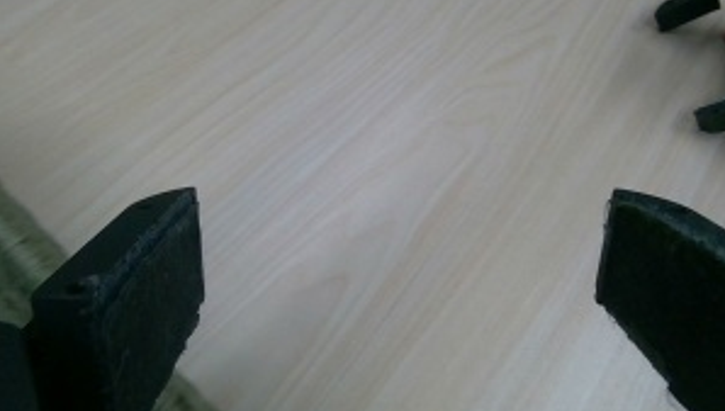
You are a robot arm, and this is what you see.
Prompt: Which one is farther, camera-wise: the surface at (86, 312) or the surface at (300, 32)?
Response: the surface at (300, 32)

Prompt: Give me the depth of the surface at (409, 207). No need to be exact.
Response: 30 centimetres

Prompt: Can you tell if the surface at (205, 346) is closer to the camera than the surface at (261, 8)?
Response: yes

